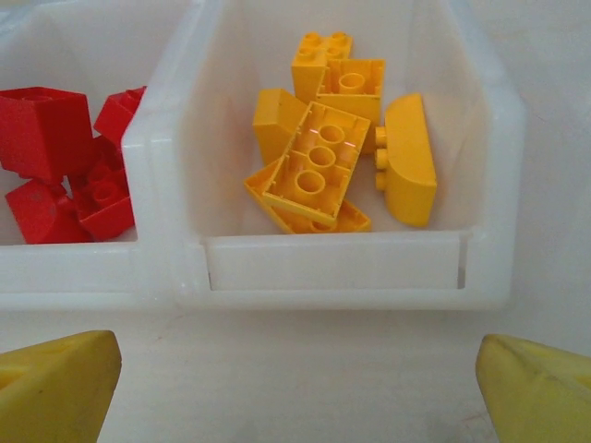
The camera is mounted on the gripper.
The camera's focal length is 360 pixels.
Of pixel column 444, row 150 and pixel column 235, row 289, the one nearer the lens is pixel column 235, row 289.
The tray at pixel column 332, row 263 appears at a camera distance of 12.0cm.
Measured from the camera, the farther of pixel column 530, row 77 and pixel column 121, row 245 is pixel column 530, row 77.
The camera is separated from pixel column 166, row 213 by 12.3cm.
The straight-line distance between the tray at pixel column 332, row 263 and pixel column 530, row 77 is 20.8cm.
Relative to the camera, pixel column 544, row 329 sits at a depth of 14.1cm.
